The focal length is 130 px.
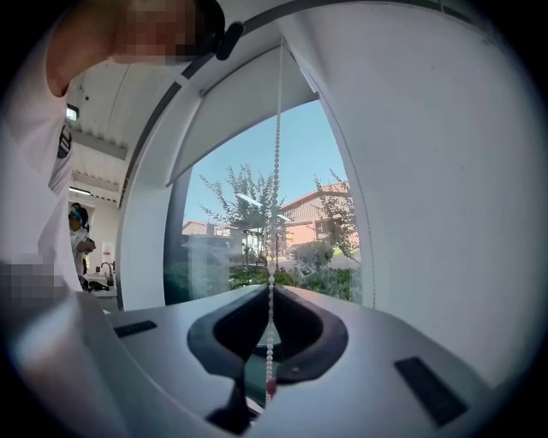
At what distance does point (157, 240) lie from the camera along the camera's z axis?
0.51m

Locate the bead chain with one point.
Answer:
[276, 171]

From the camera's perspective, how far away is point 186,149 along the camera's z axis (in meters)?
0.57

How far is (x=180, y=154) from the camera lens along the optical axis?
59.9 centimetres

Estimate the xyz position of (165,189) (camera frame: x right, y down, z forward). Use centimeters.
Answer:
(-59.8, -17.4, 57.4)

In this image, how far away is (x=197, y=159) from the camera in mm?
460

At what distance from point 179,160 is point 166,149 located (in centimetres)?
15.0

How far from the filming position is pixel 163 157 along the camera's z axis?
22.19 inches

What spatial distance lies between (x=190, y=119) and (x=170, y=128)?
0.664ft

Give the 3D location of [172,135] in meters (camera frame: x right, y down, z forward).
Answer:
(-0.645, -0.540, 0.599)

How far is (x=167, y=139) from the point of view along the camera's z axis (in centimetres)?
57.2

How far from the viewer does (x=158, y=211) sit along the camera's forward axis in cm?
53.7

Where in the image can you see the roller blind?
[249,111]

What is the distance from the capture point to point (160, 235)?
526mm

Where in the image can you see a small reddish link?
[269, 389]
